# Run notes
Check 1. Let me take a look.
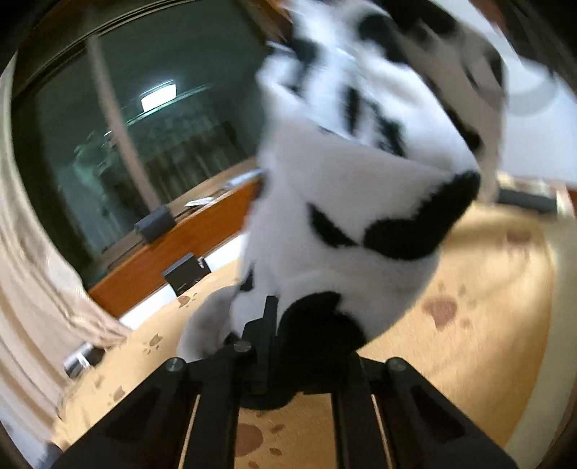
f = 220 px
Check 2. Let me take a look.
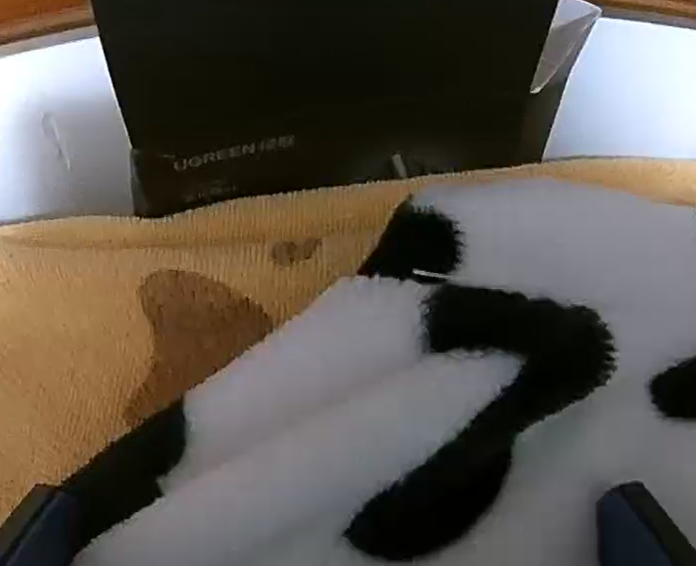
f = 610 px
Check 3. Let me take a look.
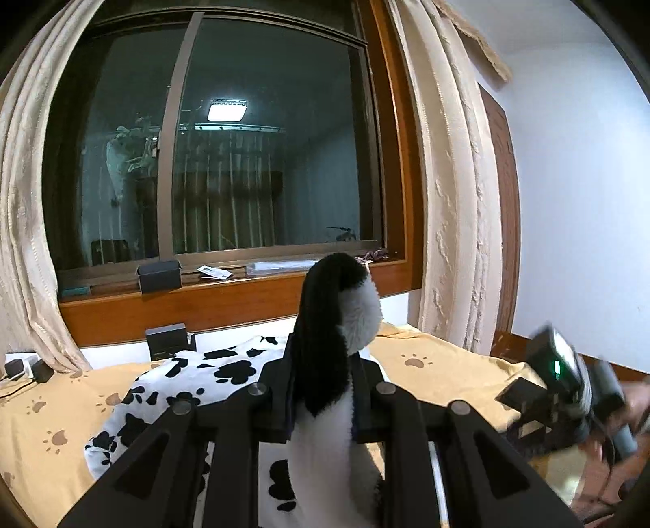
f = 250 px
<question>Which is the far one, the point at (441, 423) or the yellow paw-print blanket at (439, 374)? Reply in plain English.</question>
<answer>My answer is the yellow paw-print blanket at (439, 374).</answer>
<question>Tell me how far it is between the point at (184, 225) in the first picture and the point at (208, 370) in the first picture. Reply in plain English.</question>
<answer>Best guess: 52.9 cm.</answer>
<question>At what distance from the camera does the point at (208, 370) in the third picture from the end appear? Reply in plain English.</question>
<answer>Depth: 6.6 cm.</answer>
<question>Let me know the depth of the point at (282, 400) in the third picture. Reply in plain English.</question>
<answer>That's 7.4 cm.</answer>
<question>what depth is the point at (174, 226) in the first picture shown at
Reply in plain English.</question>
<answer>Around 52.7 cm.</answer>
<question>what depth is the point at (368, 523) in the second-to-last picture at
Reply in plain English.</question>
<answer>Around 10.0 cm.</answer>
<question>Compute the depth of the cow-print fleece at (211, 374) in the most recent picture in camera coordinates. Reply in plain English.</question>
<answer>About 38.5 cm from the camera.</answer>
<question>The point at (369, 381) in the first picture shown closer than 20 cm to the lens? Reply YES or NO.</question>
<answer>YES</answer>
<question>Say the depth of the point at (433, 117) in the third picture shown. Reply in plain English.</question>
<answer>69.9 cm.</answer>
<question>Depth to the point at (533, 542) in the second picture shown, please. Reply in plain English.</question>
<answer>That's 9.9 cm.</answer>
